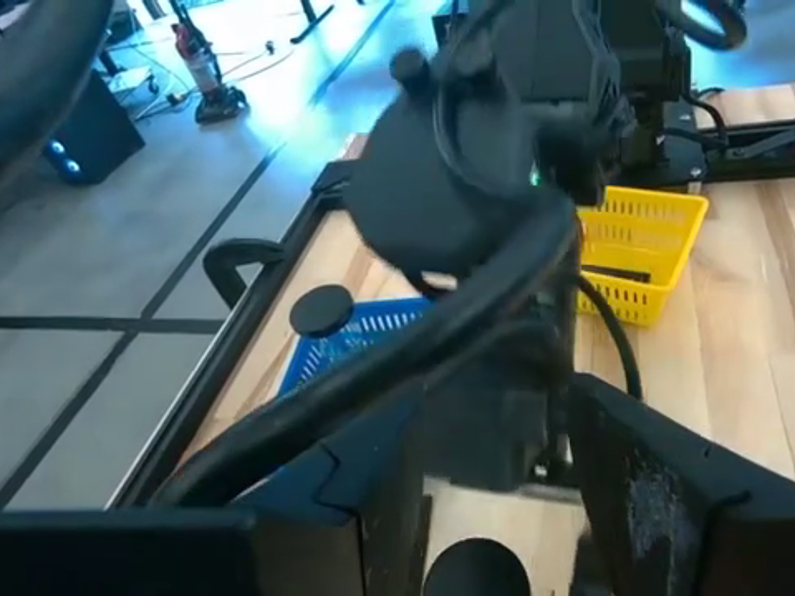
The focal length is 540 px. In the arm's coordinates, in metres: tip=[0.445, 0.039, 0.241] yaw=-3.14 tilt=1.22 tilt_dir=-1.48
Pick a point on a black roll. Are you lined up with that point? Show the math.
Black roll: at (474, 570)
Going straight down, the gripper lands: below the image
Offset right in the image ≈ -0.037 m
Offset up in the image ≈ 0.029 m
Image right, in the arm's axes = (cos(yaw), sin(yaw)) = (cos(-3.14), sin(-3.14)) = (-1.000, -0.002)
Image up, in the arm's axes = (-sin(yaw), cos(yaw)) = (0.002, -1.000)
Move = offset right × image right + offset up × image up = -0.037 × (-1.000, -0.002) + 0.029 × (0.002, -1.000) = (0.037, -0.029) m
New position = tip + move = (0.445, 0.039) + (0.037, -0.029) = (0.482, 0.010) m
Distance to move = √(0.037² + (-0.029)²) = 0.047 m
Lined up (within 0.02 m)? 0.047 ≥ 0.02, so no
